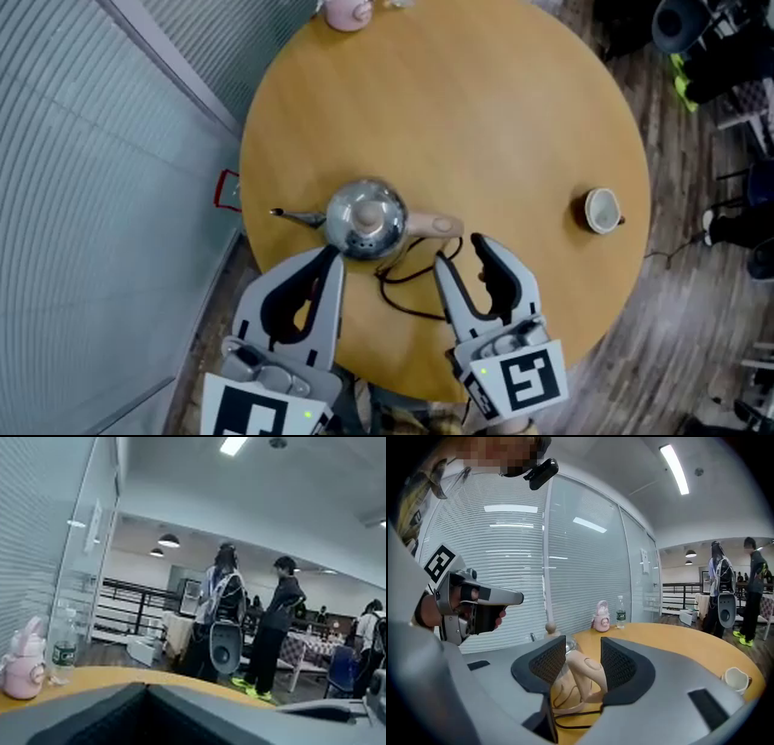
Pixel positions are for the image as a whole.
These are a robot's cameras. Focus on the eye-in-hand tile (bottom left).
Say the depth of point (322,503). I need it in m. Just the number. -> 4.38
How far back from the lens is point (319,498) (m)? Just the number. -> 4.35
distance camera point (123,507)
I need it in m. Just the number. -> 3.30
